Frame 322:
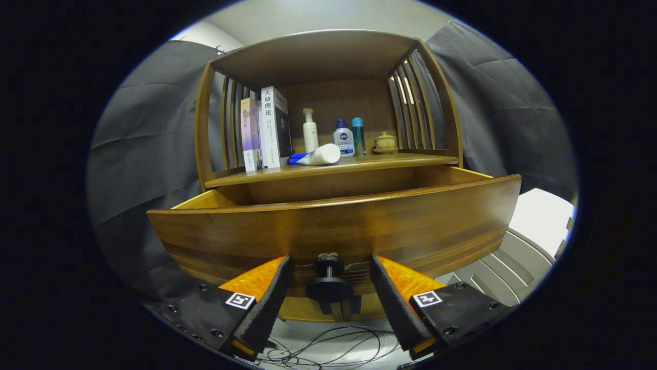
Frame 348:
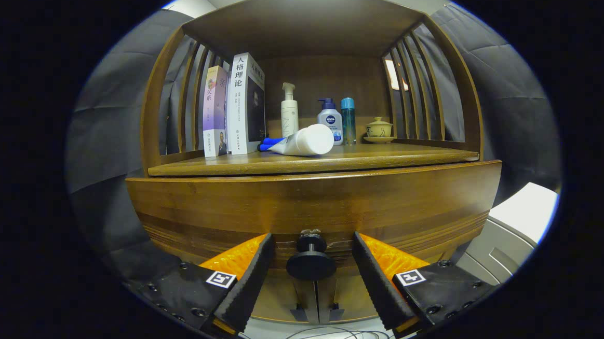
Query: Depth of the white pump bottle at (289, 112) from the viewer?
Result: Relative to the camera, the white pump bottle at (289, 112) sits at a depth of 395 mm.
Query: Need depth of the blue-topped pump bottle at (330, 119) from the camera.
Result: Along the camera's viewing axis, the blue-topped pump bottle at (330, 119) is 386 mm out.
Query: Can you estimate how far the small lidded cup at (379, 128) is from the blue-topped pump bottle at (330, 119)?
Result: A straight line from the blue-topped pump bottle at (330, 119) to the small lidded cup at (379, 128) would be 132 mm long.
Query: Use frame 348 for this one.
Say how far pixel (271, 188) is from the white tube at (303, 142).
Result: A straight line from pixel (271, 188) to the white tube at (303, 142) would be 70 mm long.
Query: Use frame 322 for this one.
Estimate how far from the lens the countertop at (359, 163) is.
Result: The distance between the lens and the countertop at (359, 163) is 276 mm.
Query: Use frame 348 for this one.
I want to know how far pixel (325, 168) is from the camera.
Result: Pixel (325, 168) sits 152 mm from the camera.
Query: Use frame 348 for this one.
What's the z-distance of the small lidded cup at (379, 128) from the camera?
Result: Seen from the camera, the small lidded cup at (379, 128) lies at a depth of 395 mm.
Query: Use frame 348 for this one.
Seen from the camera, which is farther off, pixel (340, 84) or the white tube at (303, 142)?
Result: Of pixel (340, 84) and the white tube at (303, 142), the one with the larger depth is pixel (340, 84).
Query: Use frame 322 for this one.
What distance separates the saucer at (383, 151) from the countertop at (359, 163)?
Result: Going straight from the saucer at (383, 151) to the countertop at (359, 163) covers 273 mm.
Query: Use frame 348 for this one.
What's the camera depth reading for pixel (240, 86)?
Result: The distance between the lens and pixel (240, 86) is 295 mm.
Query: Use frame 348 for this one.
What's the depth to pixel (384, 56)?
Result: The camera sees pixel (384, 56) at a depth of 402 mm.
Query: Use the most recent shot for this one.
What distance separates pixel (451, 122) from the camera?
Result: The camera sees pixel (451, 122) at a depth of 648 mm.
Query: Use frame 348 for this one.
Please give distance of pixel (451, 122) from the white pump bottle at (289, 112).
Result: A straight line from pixel (451, 122) to the white pump bottle at (289, 112) would be 922 mm long.
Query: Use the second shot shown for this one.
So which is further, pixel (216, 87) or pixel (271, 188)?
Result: In terms of distance to the camera, between pixel (216, 87) and pixel (271, 188) the larger belongs to pixel (216, 87).
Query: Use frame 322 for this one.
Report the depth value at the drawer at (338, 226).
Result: Looking through the camera, the drawer at (338, 226) is about 133 mm away.
